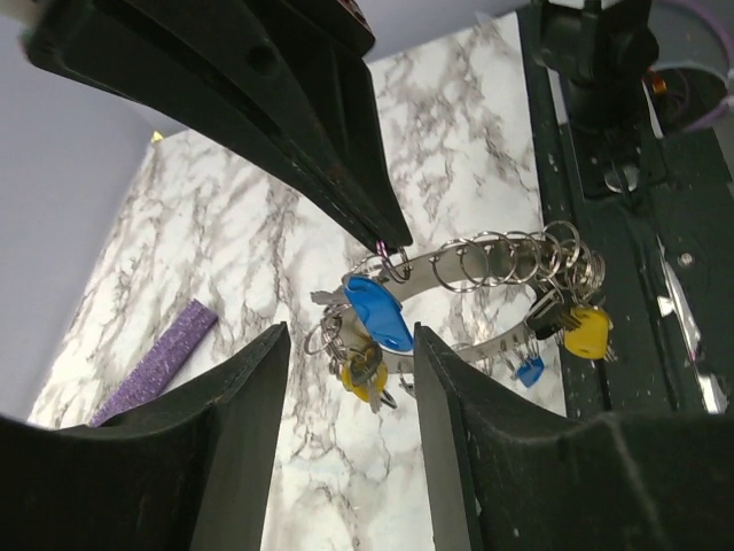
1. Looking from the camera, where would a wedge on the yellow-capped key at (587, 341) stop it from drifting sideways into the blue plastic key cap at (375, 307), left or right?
left
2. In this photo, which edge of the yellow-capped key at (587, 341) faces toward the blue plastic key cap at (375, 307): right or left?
left
